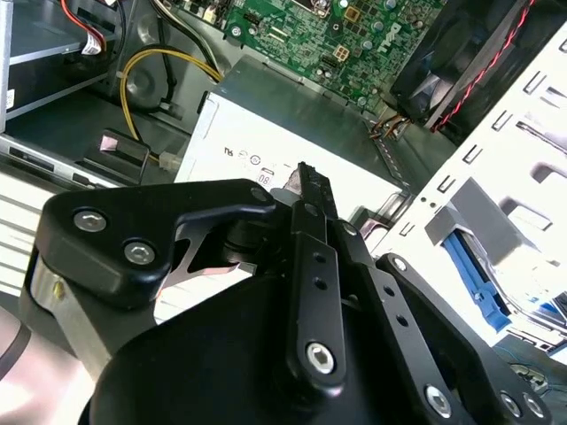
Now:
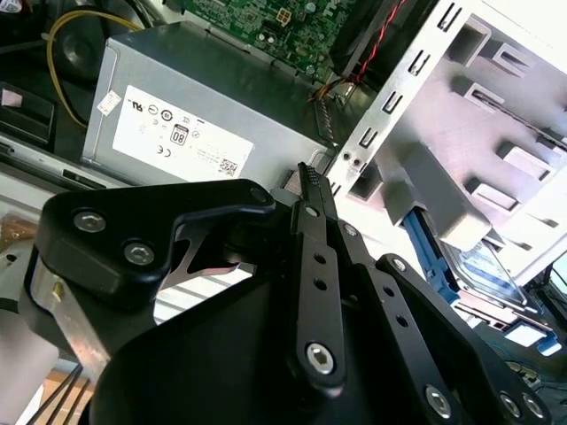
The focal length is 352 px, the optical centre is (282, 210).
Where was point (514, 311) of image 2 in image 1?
[560, 333]
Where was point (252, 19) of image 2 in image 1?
[310, 55]
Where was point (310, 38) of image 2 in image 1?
[363, 72]
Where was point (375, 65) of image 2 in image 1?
[454, 117]
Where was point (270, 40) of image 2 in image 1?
[327, 74]
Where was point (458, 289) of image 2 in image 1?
[509, 313]
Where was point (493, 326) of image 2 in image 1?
[538, 347]
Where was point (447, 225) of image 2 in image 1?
[502, 255]
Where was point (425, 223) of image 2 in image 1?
[467, 245]
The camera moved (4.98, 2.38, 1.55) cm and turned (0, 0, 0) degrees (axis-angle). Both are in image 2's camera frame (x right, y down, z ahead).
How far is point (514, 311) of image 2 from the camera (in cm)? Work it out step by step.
In image 1: (560, 333)
Lens distortion: small
With the camera's turn undone = (560, 333) rotated by (0, 0, 0) degrees = (560, 333)
Parallax in x = 560 - 514 = 46 px
Pixels from centre = 560 - 282 = 278 px
Depth = (focal length * move right - pixels from centre * move ahead) / parallax = (352 * 4.98 - 278 * 1.55) / 46 = (1752.96 - 430.9) / 46 = 1322.06 / 46 = 28.7 cm
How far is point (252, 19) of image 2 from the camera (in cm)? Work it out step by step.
In image 1: (310, 55)
Lens distortion: small
With the camera's turn undone = (310, 55) rotated by (0, 0, 0) degrees = (310, 55)
Parallax in x = 310 - 252 = 58 px
Pixels from centre = 310 - 282 = 28 px
Depth = (focal length * move right - pixels from centre * move ahead) / parallax = (352 * 4.98 - 28 * 1.55) / 58 = (1752.96 - 43.4) / 58 = 1709.56 / 58 = 29.5 cm
